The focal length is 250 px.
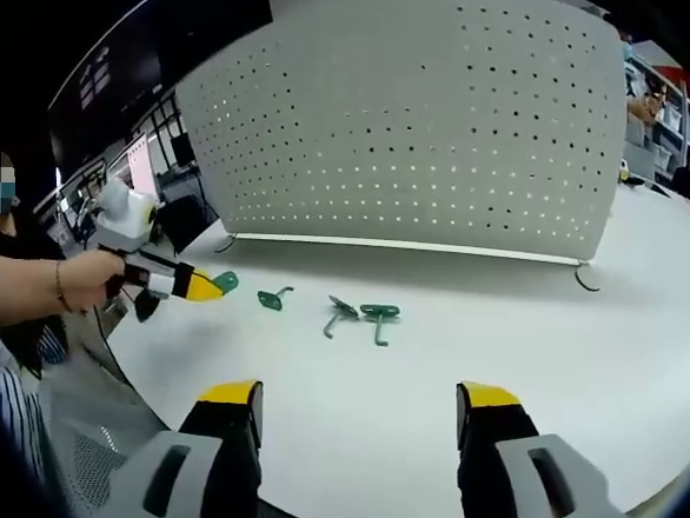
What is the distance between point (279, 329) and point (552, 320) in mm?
337

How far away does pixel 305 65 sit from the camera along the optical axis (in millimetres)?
246

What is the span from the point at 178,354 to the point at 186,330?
1.86 inches

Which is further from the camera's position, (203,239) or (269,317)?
(203,239)

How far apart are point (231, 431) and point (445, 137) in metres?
0.317

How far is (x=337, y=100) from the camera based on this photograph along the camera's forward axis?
269 millimetres

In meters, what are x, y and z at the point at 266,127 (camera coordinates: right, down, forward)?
(-0.120, -0.200, 0.327)

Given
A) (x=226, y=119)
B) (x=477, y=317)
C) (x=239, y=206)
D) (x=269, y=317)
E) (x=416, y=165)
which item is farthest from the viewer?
(x=239, y=206)

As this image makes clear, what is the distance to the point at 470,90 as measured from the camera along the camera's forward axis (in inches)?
7.93

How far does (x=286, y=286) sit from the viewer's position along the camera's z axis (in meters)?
0.358

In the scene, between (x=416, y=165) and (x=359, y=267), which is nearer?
(x=416, y=165)

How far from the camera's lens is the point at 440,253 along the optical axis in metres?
0.346

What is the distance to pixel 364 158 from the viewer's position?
12.18 inches

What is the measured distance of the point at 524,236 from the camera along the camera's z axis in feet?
0.916

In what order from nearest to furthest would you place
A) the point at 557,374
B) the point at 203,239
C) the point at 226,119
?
1. the point at 557,374
2. the point at 226,119
3. the point at 203,239

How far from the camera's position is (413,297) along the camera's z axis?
29.4cm

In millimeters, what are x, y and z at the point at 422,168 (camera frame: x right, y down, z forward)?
(96, -114, 289)

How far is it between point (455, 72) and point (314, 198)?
0.893ft

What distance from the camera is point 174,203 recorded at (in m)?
2.259

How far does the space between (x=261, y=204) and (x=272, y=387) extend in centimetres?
32.1

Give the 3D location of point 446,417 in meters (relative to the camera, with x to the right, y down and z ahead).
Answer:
(0.088, 0.138, 0.172)

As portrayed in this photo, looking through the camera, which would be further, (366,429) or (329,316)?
(329,316)

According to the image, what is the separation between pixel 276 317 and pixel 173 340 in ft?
0.618
